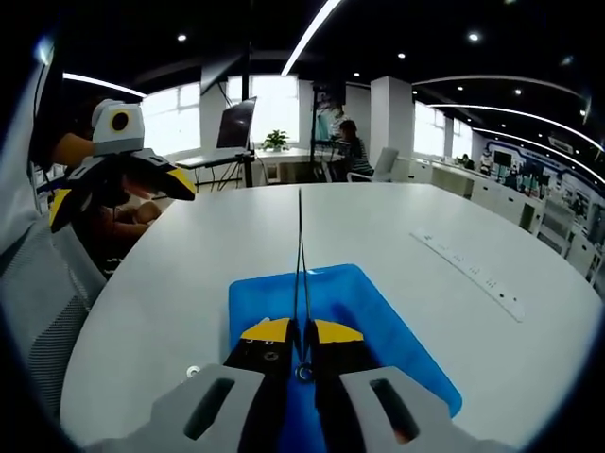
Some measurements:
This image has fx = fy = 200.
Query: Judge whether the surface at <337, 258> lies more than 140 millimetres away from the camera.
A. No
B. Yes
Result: B.
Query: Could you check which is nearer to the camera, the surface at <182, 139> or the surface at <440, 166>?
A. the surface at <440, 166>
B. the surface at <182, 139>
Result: A.
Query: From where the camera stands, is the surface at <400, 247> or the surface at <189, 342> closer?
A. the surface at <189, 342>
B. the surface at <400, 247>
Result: A.
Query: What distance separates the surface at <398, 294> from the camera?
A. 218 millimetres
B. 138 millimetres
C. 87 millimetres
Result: A.
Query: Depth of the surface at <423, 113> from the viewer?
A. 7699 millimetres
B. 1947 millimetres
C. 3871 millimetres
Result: C.
